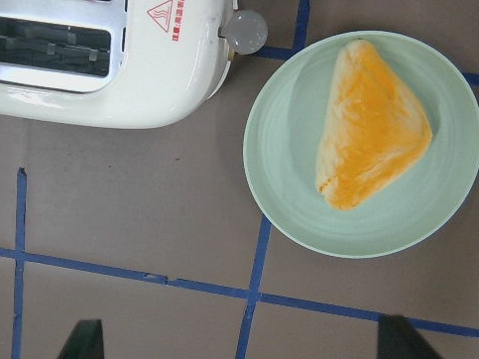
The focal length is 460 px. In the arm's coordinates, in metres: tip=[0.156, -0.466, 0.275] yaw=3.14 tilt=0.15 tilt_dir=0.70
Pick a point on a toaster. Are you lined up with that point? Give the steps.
Toaster: pixel (172, 73)
Spot straight below the gripper: (249, 175)
Gap right in the picture ≈ -0.042 m
Gap up in the picture ≈ 0.089 m
Picture right, in the arm's axes = (cos(yaw), sin(yaw)) = (cos(3.14), sin(3.14)) = (-1.000, 0.002)
Picture up, in the arm's axes = (-sin(yaw), cos(yaw)) = (-0.002, -1.000)
Move = gap right × picture right + gap up × picture up = -0.042 × (-1.000, 0.002) + 0.089 × (-0.002, -1.000) = (0.042, -0.089) m
Target = tip + move = (0.156, -0.466) + (0.042, -0.089) = (0.198, -0.555) m
Length of the move = √(0.042² + (-0.089)²) = 0.098 m
Lined up (within 0.02 m)? 0.098 ≥ 0.02, so no
